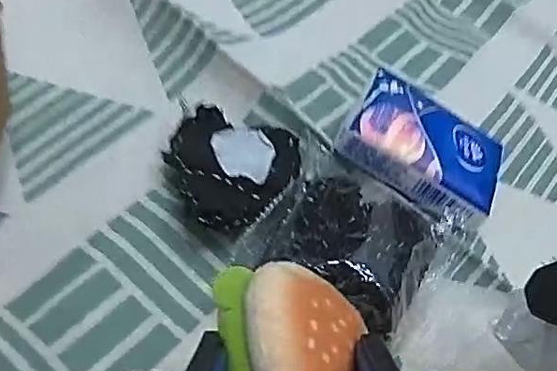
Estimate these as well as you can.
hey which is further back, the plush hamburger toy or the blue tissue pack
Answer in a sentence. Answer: The blue tissue pack is further away.
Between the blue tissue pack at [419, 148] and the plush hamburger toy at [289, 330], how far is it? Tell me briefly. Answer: Somewhere around 171 mm.
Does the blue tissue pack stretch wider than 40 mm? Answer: Yes.
